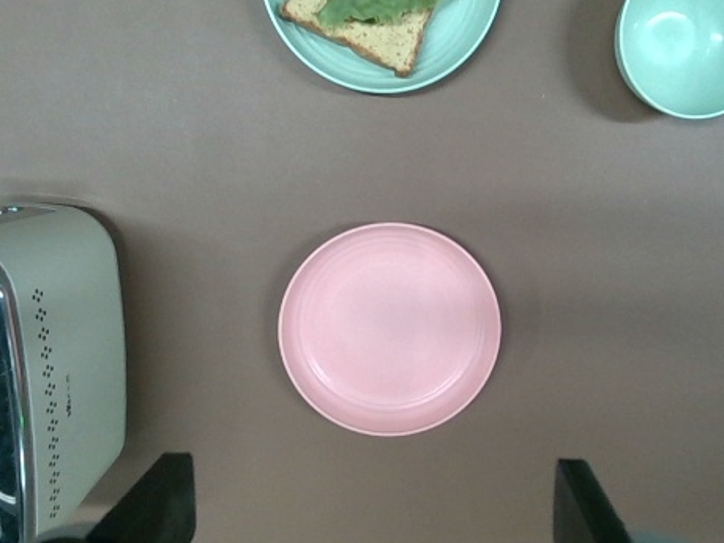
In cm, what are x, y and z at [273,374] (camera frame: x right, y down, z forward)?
(-8.1, 9.6, 58.1)

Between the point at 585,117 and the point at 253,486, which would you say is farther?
the point at 253,486

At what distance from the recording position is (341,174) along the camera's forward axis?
0.542 m

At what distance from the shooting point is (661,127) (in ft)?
1.724

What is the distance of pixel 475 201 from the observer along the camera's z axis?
0.544 m

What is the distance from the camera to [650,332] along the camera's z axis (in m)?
0.563

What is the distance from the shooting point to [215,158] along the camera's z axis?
0.543 m

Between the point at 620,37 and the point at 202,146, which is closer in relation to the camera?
the point at 620,37

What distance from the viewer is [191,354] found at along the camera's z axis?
57.9cm

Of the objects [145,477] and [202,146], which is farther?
[202,146]

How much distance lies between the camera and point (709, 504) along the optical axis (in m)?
0.596

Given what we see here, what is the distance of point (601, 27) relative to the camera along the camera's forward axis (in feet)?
1.677

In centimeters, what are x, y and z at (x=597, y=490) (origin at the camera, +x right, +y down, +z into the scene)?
(5.2, 4.8, 13.1)

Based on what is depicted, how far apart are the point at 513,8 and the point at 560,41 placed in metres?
0.050

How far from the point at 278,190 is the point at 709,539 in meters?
0.557

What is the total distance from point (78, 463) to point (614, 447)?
1.560ft

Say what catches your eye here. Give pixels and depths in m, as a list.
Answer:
- pale pink plate (388, 329): 0.567 m

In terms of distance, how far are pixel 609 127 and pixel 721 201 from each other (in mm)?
129
